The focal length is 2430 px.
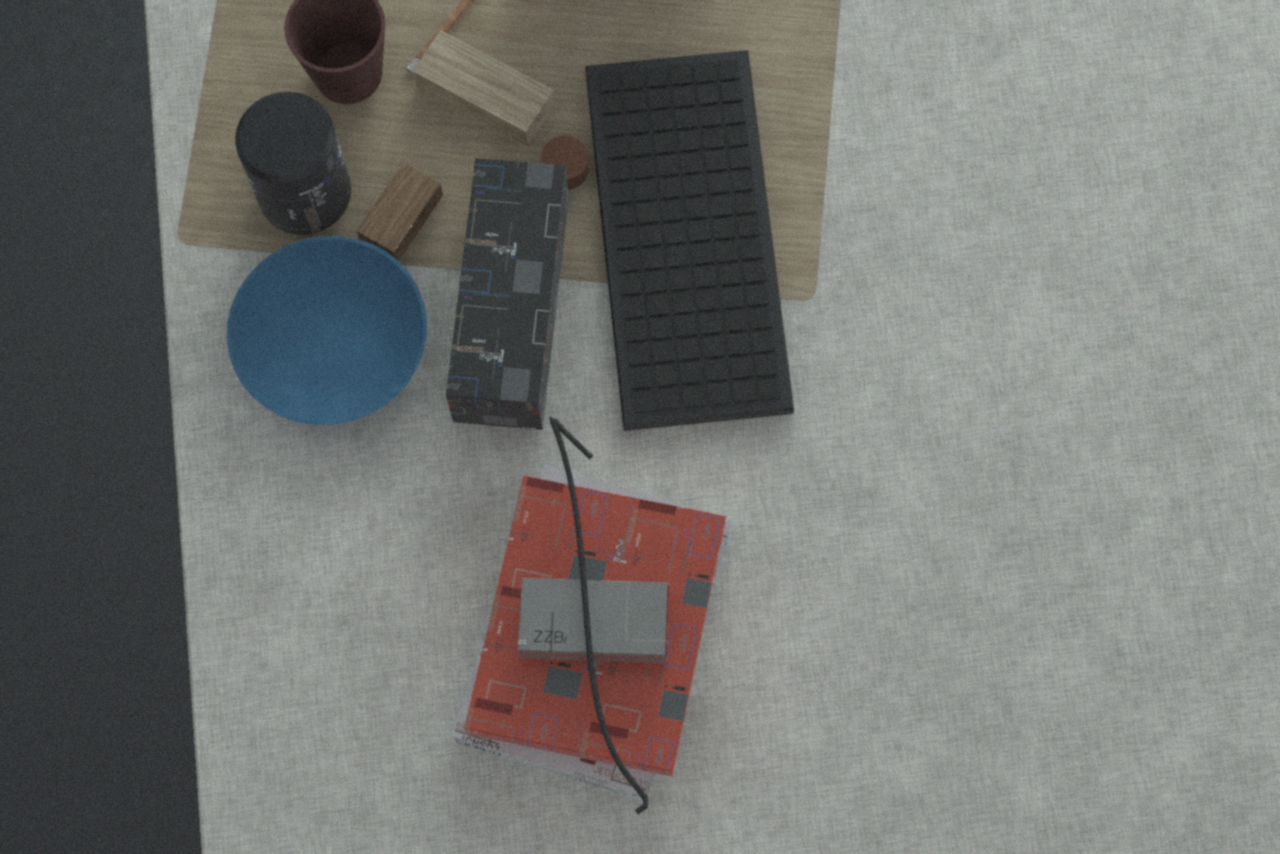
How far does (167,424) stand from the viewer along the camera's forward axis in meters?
2.693

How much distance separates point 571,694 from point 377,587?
0.585 ft

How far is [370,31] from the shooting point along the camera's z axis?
1.908 metres

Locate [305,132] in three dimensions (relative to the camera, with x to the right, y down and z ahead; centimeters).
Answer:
(-24.7, -21.8, 180.0)

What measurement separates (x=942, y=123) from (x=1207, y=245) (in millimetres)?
226

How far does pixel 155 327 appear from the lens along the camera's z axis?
8.947 feet

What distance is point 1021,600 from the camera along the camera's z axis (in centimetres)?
180.2

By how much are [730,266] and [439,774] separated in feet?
1.454

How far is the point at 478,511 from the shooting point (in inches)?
71.93

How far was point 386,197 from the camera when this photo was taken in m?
1.877

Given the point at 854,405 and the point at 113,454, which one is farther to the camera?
the point at 113,454

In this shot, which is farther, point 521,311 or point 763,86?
point 763,86

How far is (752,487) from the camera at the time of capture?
183.0 cm

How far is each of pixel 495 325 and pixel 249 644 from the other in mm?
298

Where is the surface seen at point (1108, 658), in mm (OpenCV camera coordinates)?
(344, 170, 1789)

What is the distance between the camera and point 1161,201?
6.222 ft

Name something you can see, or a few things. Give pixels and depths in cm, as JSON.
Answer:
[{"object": "box", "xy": [613, 620], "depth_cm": 172.5}, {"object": "cup", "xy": [338, 45], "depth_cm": 193.8}]
